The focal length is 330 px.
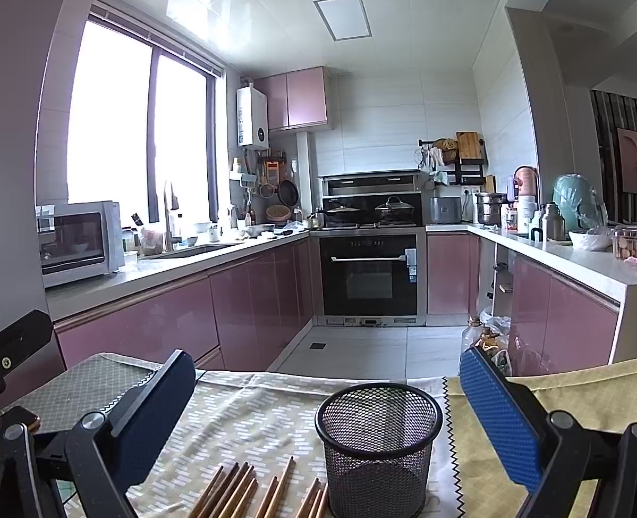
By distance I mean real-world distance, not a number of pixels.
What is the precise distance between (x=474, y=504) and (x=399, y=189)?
109.73 inches

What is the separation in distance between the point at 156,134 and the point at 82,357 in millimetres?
1671

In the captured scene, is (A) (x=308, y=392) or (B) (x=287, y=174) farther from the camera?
(B) (x=287, y=174)

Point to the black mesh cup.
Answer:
(378,453)

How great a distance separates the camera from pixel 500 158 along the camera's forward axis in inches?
86.27

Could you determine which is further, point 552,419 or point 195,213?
point 195,213

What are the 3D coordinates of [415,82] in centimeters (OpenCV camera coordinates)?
(90.3, -166.7, 266.6)

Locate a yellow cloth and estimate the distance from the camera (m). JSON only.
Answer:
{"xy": [589, 404], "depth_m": 0.264}

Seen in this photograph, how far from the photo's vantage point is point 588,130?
1821 mm

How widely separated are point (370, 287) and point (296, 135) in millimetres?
1613

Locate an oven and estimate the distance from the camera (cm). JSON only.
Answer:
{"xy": [368, 274], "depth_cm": 253.3}

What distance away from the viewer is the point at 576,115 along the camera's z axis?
1.865 meters

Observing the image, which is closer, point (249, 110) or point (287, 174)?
point (249, 110)

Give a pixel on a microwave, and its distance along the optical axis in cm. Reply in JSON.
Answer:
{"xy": [76, 243], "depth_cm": 84.2}

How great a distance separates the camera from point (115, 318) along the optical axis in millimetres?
790

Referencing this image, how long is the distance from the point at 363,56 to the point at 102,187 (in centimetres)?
228.1

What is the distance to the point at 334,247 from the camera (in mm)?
2556

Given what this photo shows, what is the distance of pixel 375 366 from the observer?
1937mm

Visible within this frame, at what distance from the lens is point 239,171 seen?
8.304 feet

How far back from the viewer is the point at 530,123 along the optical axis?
1471mm

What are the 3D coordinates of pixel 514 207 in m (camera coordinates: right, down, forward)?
(1.188, -0.319, 1.717)
